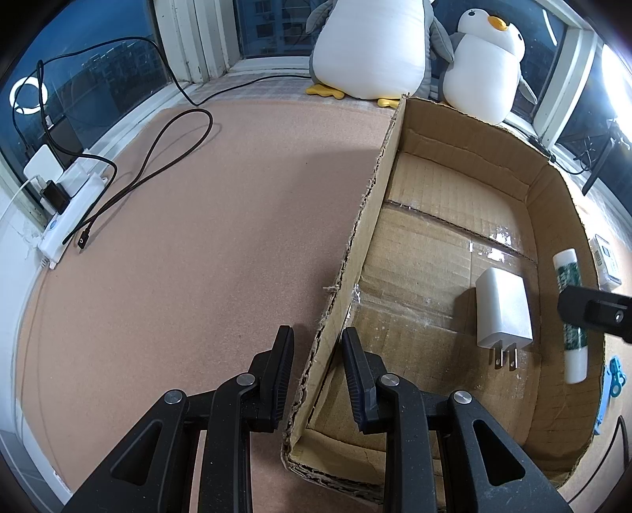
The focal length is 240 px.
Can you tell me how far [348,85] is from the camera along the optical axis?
0.26 m

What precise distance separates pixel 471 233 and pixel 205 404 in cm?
20.3

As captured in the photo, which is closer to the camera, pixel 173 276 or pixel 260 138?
pixel 173 276

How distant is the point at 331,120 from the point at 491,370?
28.6 cm

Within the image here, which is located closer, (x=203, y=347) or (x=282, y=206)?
(x=203, y=347)

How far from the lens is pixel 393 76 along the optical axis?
0.23 meters

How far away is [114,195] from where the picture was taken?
20.0 cm

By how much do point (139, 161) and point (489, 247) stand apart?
0.39 metres

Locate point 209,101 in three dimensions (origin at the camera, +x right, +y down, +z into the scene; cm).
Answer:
(-17.6, -27.3, 29.7)

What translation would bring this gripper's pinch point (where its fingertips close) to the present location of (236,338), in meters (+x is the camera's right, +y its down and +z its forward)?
(-0.048, 0.006, 0.005)

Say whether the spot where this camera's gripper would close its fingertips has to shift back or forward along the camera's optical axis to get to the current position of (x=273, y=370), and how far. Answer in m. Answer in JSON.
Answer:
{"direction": "back", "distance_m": 0.047}

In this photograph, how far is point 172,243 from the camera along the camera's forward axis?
167 millimetres

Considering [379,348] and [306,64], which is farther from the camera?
[306,64]

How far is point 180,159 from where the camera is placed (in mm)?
218

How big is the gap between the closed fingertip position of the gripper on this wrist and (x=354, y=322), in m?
0.02

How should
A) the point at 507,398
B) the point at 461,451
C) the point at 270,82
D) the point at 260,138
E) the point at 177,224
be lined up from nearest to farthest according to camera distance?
the point at 461,451 < the point at 507,398 < the point at 177,224 < the point at 260,138 < the point at 270,82

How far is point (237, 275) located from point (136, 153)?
0.27 m

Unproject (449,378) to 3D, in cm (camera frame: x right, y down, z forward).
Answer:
(7.7, 6.4, 11.8)

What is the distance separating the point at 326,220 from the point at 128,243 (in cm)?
17.5

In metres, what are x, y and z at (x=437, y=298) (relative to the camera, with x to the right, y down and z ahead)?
(0.077, 0.019, 0.142)

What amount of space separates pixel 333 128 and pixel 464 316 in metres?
0.23

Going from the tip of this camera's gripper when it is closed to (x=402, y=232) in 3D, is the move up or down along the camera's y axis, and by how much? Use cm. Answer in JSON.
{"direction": "up", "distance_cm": 6.1}

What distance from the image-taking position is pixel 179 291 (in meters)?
0.15

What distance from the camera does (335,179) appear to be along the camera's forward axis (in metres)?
0.20

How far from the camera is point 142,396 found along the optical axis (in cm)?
11.4

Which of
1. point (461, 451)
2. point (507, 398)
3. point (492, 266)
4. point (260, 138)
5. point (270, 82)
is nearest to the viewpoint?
point (461, 451)

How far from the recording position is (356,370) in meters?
0.09
